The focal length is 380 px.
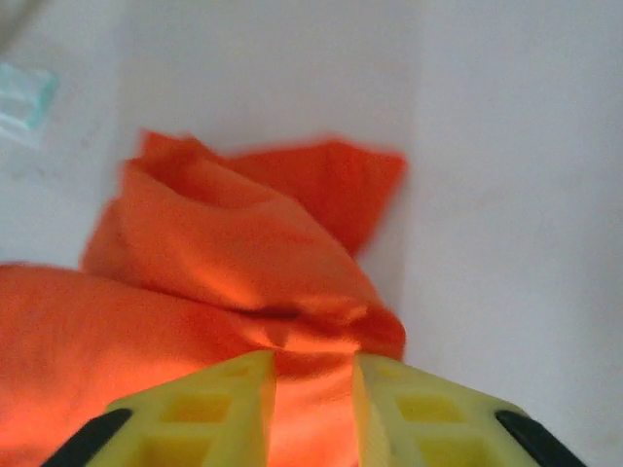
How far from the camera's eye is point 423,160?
0.297 metres

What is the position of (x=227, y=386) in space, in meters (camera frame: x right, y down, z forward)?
(-0.016, 0.029, 0.072)

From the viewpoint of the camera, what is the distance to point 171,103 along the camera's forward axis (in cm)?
37.7

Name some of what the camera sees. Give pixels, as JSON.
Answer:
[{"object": "orange t-shirt", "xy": [195, 281]}]

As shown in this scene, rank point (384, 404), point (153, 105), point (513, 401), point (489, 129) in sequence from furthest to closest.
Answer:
point (153, 105) → point (489, 129) → point (513, 401) → point (384, 404)

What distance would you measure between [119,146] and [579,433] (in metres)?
0.439

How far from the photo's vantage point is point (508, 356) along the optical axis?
25.0cm

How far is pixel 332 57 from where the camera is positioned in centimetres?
34.2

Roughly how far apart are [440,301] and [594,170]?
0.140 metres

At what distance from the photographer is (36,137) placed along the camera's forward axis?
16.35 inches

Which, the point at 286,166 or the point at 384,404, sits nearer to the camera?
the point at 384,404

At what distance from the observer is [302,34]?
35.7cm

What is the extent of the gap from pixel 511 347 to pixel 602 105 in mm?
186

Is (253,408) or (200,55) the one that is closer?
(253,408)

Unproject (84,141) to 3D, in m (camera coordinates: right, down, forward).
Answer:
(-0.235, -0.096, 0.396)

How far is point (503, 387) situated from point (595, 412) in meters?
0.051

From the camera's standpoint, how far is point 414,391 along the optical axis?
7.1cm

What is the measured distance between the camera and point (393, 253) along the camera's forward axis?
0.285 meters
